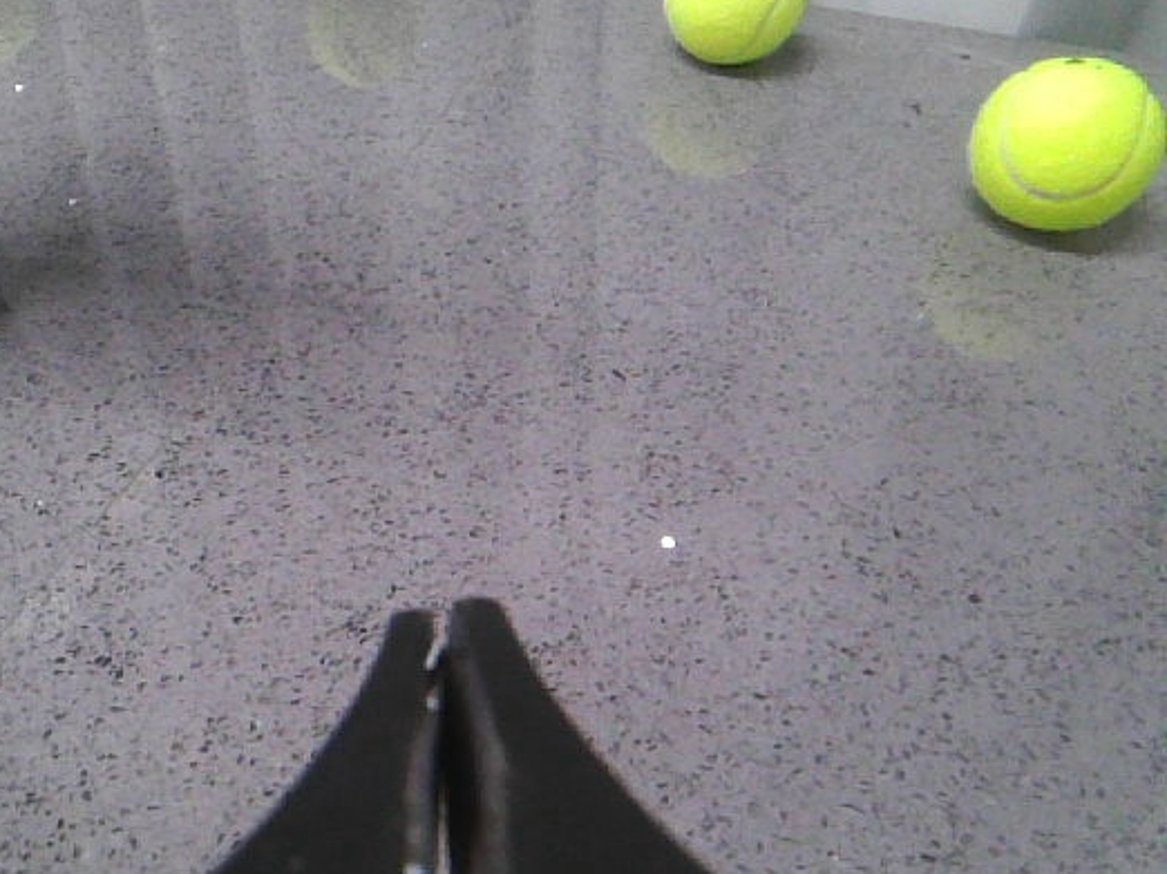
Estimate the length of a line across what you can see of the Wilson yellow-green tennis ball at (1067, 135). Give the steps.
Physical span ~ 6.3 cm
Endpoints: (1067, 59), (1067, 229)
Apparent span = 229 - 59 = 170 px
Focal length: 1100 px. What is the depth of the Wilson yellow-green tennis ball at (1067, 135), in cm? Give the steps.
Depth = focal length * physical span / apparent span = 1100 * 6.3 / 170 = 40.8 cm
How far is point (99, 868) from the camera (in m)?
0.237
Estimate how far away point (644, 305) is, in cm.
39.8
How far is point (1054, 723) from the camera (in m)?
0.271
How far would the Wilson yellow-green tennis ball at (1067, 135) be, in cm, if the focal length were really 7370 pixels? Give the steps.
Depth = focal length * physical span / apparent span = 7370 * 6.3 / 170 = 273.1 cm
